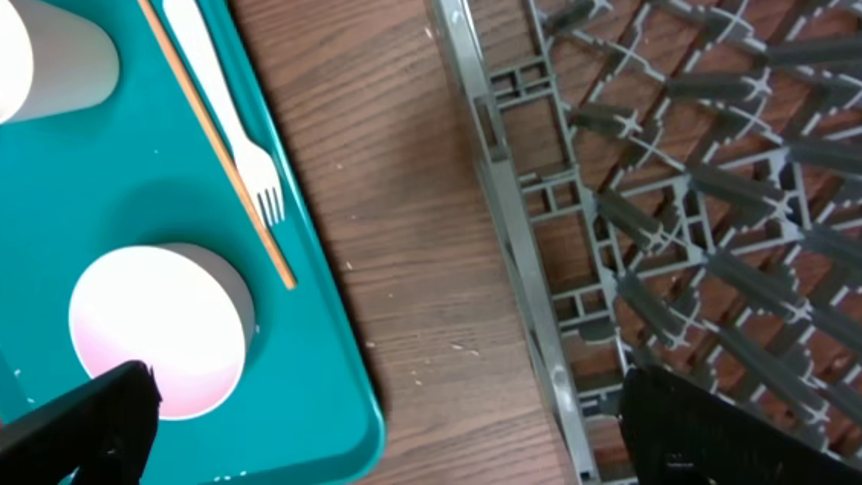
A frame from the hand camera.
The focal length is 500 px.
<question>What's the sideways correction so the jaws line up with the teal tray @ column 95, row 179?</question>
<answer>Maybe 8.2 in to the left.</answer>
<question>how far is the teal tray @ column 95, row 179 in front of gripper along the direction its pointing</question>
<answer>9.8 in.</answer>
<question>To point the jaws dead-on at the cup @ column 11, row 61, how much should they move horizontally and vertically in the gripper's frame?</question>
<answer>Shift 7.7 in to the left and 1.3 in up.</answer>
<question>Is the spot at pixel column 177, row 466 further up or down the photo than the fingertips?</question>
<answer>The spot at pixel column 177, row 466 is further down in the photo.</answer>
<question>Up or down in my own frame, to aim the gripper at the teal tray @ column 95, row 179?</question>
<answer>The gripper should go down.</answer>
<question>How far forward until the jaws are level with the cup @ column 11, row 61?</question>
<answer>Looks like 7.5 in.</answer>
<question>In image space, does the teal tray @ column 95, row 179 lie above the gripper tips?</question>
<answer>Yes.</answer>
